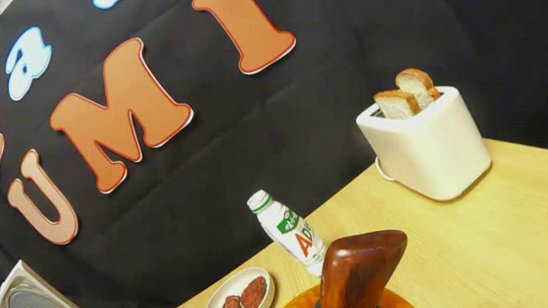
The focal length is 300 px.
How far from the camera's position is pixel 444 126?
33.4 centimetres

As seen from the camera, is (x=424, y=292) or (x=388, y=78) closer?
(x=424, y=292)

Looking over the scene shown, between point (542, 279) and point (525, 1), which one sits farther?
point (525, 1)

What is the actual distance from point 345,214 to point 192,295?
598 millimetres

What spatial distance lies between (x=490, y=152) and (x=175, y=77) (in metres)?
0.703

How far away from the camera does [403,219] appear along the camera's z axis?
1.425ft

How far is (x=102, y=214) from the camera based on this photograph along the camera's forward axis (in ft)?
2.409

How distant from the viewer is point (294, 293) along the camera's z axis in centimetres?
46.1

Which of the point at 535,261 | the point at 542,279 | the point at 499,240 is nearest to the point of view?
the point at 542,279

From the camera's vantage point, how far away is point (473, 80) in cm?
69.8

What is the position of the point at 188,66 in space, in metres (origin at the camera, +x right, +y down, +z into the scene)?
(-0.219, -0.238, 0.679)

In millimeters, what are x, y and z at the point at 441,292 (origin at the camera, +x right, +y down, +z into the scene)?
(181, 185, 262)

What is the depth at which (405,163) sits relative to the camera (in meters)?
0.411

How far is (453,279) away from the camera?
0.871 ft

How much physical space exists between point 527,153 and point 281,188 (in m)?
0.575

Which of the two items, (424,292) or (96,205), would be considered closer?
(424,292)

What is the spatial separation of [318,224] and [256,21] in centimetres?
57.0

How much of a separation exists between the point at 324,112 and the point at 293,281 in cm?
46.0

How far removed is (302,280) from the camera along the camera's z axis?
480 millimetres

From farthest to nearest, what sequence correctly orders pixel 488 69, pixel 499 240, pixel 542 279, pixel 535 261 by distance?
pixel 488 69 → pixel 499 240 → pixel 535 261 → pixel 542 279

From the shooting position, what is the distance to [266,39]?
26.90 inches

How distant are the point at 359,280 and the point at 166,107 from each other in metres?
0.695

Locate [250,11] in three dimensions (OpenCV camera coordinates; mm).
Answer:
(-78, -402, 664)
